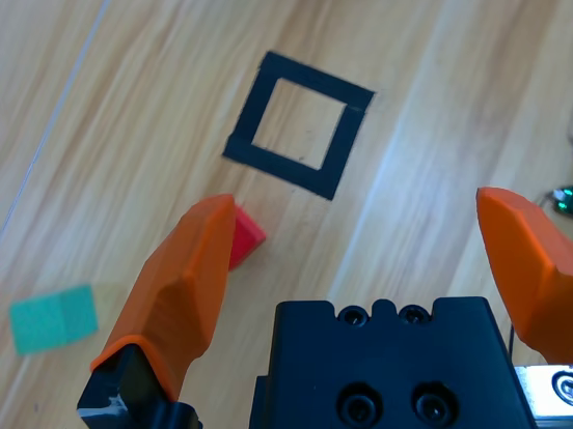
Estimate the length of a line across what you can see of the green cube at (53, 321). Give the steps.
True span ≈ 4.0 cm
Edges: (47, 295), (60, 346)
Span in the image = sqrt((60 - 47)^2 + (346 - 295)^2) = 53 px
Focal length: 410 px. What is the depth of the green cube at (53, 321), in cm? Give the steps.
Distance from the camera = focal length * true span / span in the image = 410 * 4.0 / 53 = 30.9 cm
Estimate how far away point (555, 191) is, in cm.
33.5
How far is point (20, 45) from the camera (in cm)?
36.5
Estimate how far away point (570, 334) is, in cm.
9.3
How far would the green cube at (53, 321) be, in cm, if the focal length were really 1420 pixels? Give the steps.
Distance from the camera = focal length * true span / span in the image = 1420 * 4.0 / 53 = 107.2 cm
